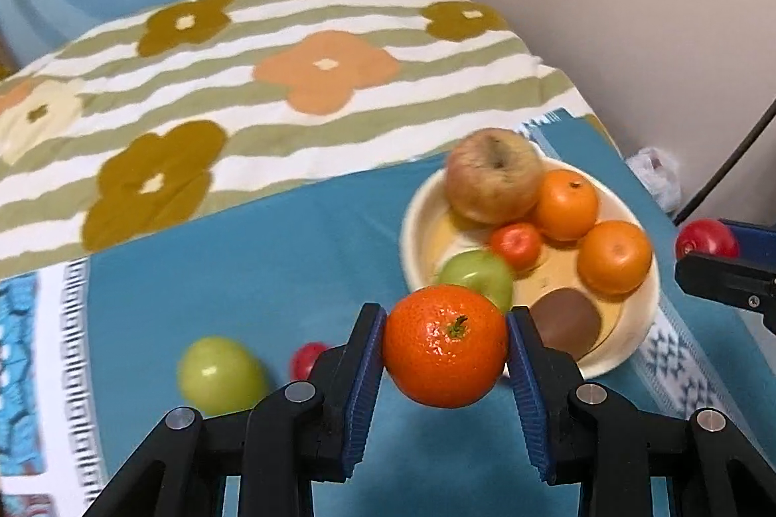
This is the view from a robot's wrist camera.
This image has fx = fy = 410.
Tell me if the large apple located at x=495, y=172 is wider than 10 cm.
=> no
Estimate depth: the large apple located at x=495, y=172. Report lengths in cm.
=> The large apple located at x=495, y=172 sits about 27.3 cm away.
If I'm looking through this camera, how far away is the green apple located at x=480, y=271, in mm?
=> Roughly 243 mm from the viewpoint.
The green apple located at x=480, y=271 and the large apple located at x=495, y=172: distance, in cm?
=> Close to 7.0 cm.
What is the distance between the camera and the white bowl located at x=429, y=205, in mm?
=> It's 305 mm away.
